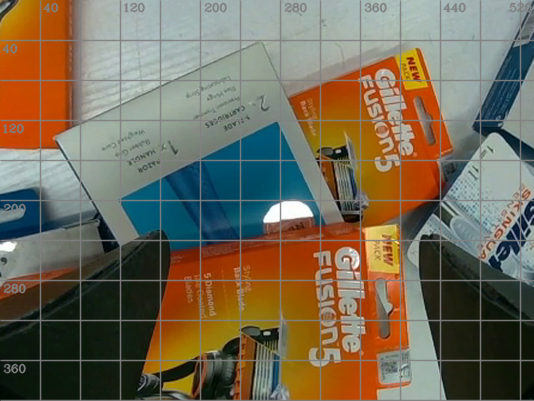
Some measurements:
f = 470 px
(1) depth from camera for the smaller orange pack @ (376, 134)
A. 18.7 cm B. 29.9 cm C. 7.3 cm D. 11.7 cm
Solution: B
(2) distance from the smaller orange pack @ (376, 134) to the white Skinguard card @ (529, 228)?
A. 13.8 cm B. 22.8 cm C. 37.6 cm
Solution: A
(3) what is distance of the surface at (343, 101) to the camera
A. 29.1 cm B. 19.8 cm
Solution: A
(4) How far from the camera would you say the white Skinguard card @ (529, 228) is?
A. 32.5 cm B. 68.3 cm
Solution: A
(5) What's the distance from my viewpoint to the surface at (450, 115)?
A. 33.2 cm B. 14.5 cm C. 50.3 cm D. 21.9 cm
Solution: A
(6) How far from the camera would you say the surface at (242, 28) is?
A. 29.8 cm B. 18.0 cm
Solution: A
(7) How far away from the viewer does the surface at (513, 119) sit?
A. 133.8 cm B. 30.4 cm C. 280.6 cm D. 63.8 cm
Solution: B
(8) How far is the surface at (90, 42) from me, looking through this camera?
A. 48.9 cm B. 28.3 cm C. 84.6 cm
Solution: B
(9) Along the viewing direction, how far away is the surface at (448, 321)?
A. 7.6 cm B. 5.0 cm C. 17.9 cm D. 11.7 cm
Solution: D
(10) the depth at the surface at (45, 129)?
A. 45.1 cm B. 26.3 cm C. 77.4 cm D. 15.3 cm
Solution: B
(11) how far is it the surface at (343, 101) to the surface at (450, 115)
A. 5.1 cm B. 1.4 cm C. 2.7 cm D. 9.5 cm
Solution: D
